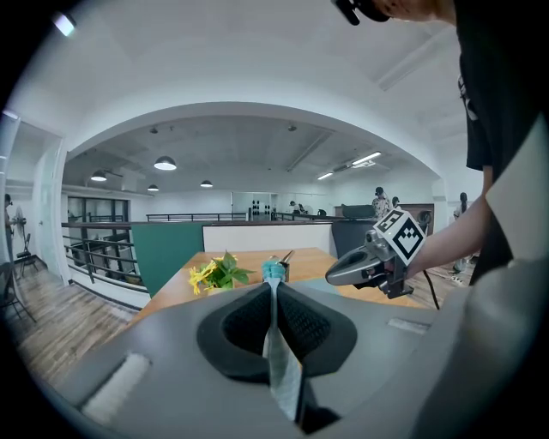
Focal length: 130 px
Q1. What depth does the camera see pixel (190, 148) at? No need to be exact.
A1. It's about 3.5 m away.

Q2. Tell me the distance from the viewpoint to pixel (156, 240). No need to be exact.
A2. 0.9 m from the camera.

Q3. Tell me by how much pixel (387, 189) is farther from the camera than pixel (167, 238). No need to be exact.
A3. About 3.0 m.

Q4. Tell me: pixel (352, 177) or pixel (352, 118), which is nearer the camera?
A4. Pixel (352, 118) is in front.

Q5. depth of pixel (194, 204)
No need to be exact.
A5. Looks like 5.3 m.

